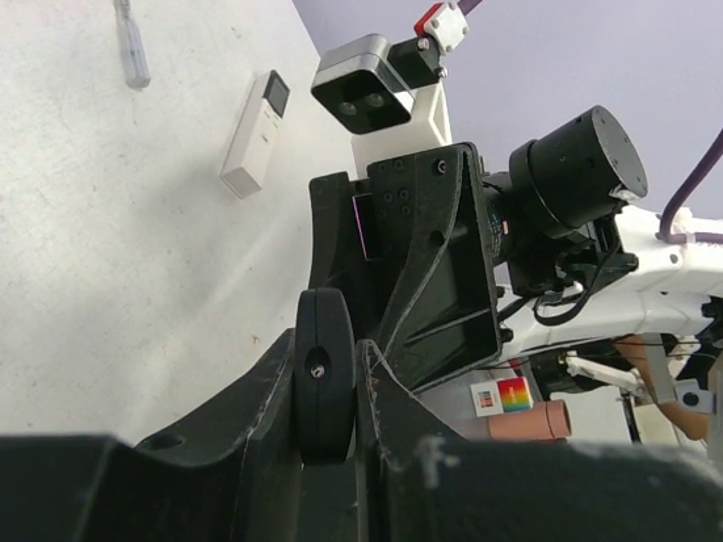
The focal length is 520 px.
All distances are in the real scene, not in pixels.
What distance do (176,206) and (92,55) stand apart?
0.112 metres

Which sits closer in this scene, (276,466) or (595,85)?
(276,466)

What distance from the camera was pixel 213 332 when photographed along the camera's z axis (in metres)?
0.373

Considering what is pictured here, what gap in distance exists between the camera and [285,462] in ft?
0.309

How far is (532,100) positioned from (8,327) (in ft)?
2.166

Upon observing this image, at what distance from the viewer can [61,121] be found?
1.010 feet

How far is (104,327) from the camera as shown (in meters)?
0.295

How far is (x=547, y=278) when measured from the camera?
336 millimetres

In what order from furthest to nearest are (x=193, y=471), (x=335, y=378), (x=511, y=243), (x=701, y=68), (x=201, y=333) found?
1. (x=701, y=68)
2. (x=201, y=333)
3. (x=511, y=243)
4. (x=335, y=378)
5. (x=193, y=471)

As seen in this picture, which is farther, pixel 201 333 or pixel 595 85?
pixel 595 85

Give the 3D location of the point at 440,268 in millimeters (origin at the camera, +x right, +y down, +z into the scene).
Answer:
(36, -1, 238)

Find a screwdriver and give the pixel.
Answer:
[131,45]

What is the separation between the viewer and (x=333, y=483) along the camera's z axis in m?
0.451

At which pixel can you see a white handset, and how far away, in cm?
[252, 130], 45.3 cm

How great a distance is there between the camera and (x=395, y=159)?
0.257 meters

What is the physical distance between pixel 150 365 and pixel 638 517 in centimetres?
32.5

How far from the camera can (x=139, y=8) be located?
0.400 metres

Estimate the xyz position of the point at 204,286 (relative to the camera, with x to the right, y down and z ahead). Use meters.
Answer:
(-0.116, 0.012, 0.377)

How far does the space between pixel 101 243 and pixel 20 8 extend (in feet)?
0.482
